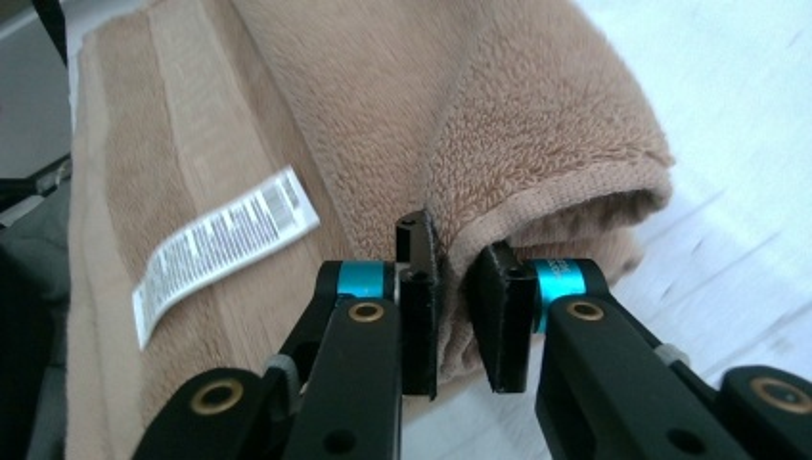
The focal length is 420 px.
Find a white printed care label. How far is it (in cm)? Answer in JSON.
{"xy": [232, 236], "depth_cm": 17.3}
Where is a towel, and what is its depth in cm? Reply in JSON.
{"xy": [460, 110], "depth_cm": 10.9}
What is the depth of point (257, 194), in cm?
18.3
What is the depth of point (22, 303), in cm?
29.5
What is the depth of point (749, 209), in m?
0.133
